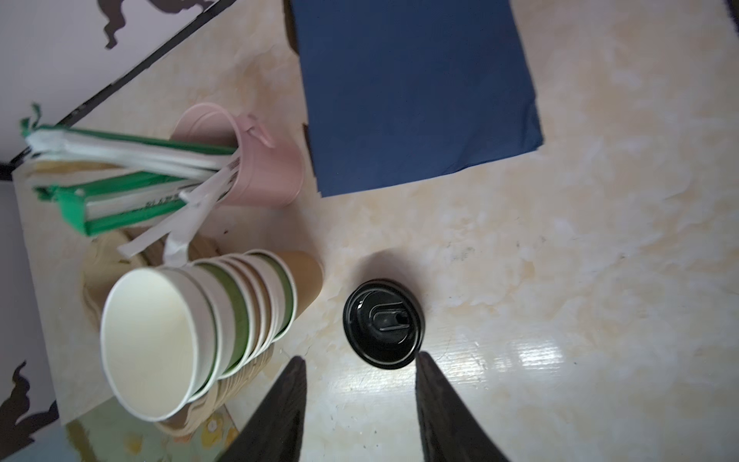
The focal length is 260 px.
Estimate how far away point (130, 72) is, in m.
0.471
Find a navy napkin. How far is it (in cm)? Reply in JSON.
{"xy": [416, 91], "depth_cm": 24.1}
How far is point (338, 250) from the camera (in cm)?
33.2
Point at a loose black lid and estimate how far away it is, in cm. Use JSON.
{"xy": [383, 322], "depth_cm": 29.5}
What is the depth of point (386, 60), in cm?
24.5
